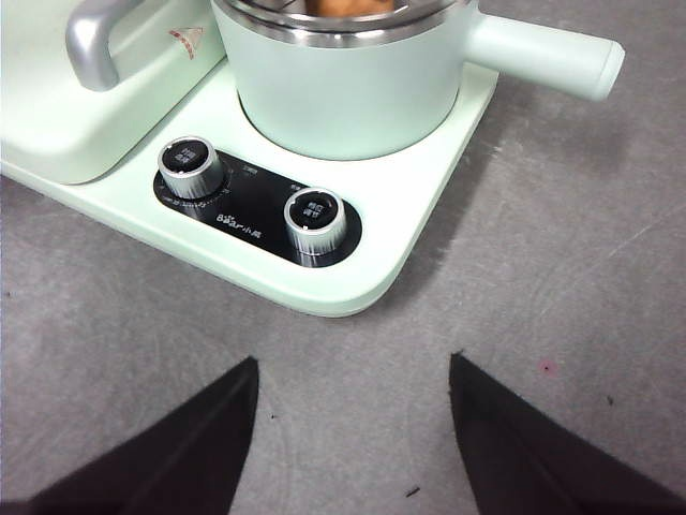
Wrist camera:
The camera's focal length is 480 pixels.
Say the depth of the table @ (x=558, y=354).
roughly 0.293 m
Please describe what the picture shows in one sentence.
The picture shows a pale green kitchen appliance with two dials and a cooking vessel on a grey surface, with dark gripper fingers visible at the bottom.
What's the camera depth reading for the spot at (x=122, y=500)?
roughly 0.067 m
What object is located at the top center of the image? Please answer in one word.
Pot
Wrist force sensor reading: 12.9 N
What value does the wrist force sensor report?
12.9 N
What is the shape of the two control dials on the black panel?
The two control dials are cylindrical, with round tops.
